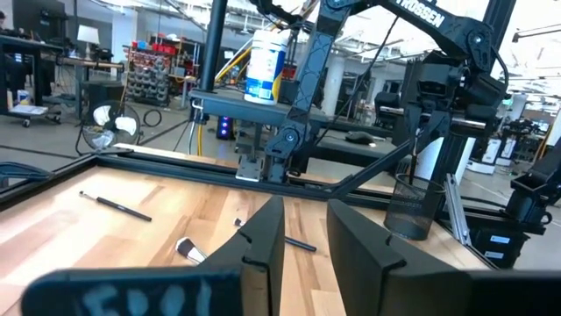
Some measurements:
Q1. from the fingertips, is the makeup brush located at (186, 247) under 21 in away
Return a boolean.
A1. true

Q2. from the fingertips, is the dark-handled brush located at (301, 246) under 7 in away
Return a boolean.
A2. false

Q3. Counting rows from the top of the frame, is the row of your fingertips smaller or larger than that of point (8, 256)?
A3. smaller

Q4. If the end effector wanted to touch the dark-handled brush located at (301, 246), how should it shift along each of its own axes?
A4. right by 0.6 in, then down by 8.1 in, then forward by 10.0 in

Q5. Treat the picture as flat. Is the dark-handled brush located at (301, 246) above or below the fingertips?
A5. below

